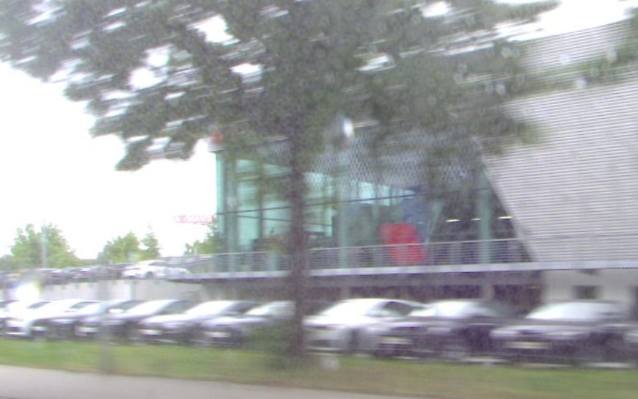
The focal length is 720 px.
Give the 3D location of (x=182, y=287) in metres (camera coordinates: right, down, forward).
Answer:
(-8.69, 5.63, 49.73)

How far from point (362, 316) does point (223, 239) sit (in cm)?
4763

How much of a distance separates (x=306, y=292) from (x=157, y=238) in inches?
2222

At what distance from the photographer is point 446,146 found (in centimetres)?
987

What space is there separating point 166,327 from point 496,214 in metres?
37.9

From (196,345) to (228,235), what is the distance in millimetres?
46531

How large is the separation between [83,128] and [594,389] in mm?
11477

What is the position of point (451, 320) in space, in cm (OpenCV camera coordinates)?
(267, 233, 1429)

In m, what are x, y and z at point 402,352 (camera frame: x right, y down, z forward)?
(1.64, 2.91, 14.12)

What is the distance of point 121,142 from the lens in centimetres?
1407

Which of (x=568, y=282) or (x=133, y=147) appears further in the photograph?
(x=568, y=282)

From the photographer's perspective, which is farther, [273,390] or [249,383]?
[249,383]

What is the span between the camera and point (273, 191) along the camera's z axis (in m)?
12.5

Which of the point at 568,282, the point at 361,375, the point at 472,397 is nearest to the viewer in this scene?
the point at 472,397

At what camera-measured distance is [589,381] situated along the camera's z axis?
9258 mm

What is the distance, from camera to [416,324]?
1412 centimetres

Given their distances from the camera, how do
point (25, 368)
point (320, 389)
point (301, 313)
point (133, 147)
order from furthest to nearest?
point (25, 368) → point (133, 147) → point (301, 313) → point (320, 389)

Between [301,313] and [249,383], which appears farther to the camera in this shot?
[301,313]

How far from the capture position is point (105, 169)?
46.4ft

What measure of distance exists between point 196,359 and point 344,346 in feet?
10.2

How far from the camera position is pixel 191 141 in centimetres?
1876

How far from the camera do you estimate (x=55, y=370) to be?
14.4 meters

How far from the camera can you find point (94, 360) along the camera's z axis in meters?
14.7
